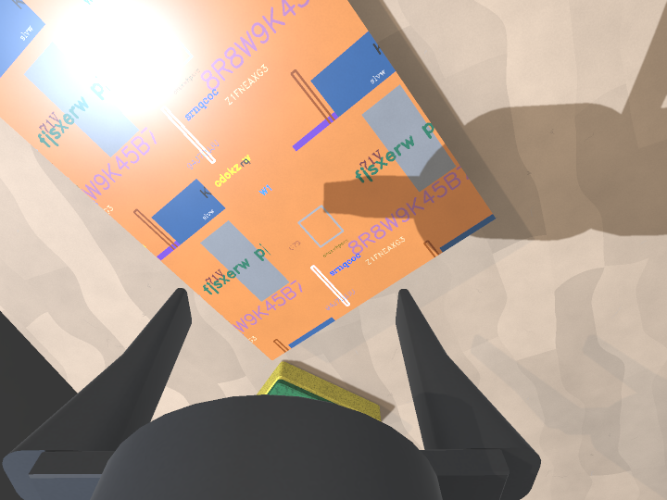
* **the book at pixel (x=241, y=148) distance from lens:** 22.6 cm.
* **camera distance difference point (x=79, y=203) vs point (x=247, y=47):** 7.1 cm.
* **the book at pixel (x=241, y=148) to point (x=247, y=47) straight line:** 4.7 cm.
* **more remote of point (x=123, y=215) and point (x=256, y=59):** Point (x=123, y=215).
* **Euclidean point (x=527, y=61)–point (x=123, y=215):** 23.2 cm.
